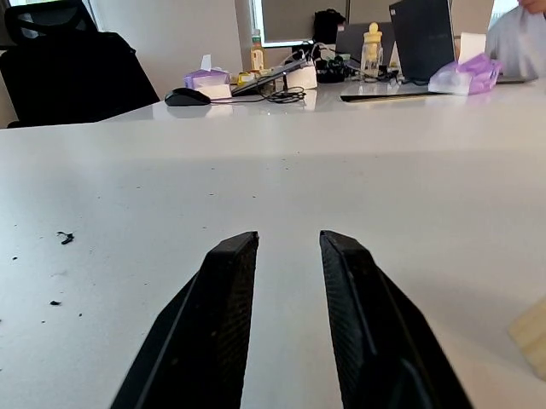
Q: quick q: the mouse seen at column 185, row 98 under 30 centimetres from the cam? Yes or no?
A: no
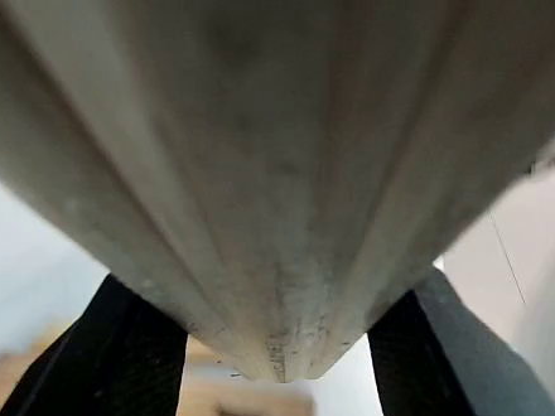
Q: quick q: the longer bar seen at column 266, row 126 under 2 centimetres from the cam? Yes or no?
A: no
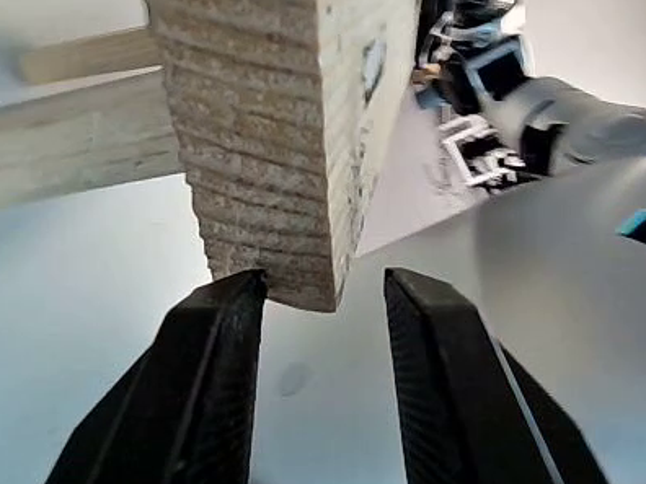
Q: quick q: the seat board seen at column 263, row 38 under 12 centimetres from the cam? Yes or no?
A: yes
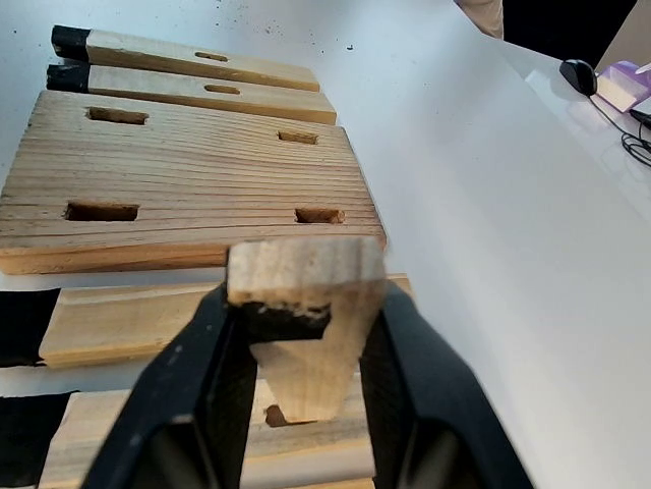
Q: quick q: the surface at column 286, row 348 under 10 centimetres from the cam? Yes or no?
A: yes
